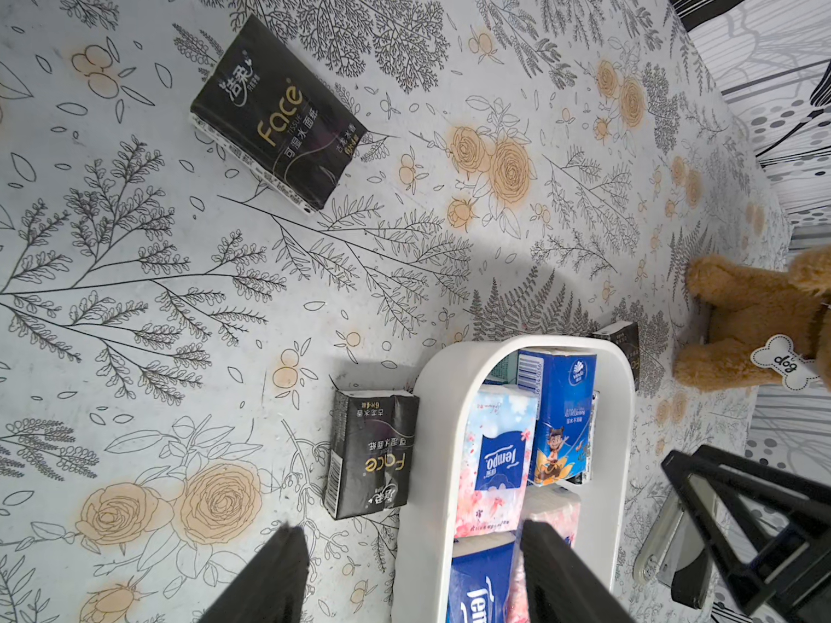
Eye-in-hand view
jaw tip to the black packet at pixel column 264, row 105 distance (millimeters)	165
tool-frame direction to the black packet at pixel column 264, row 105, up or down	up
